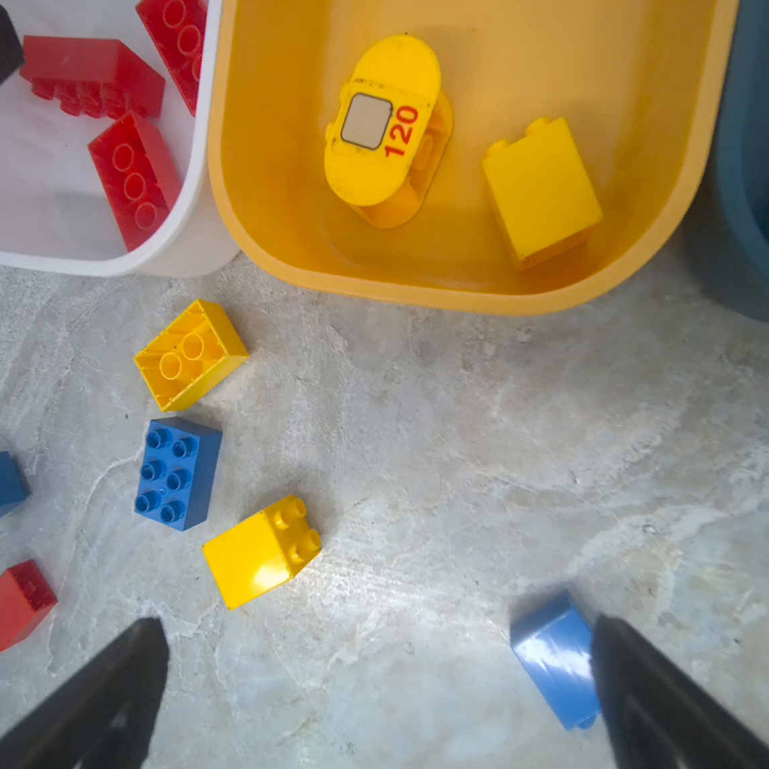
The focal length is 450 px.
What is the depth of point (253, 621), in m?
0.242
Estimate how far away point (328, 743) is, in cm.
23.1
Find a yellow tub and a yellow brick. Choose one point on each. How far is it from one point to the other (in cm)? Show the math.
Yellow tub: pixel (607, 56), depth ≈ 18.7 cm
Yellow brick: pixel (263, 552), depth ≈ 20.4 cm
Gap in the image plane ≈ 24.8 cm
Depth gap = 20.4 - 18.7 = 1.7 cm
Total distance = √(gap in the image plane² + depth gap²) = √(24.8² + 1.7²) = 24.9 cm
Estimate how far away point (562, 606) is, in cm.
19.1
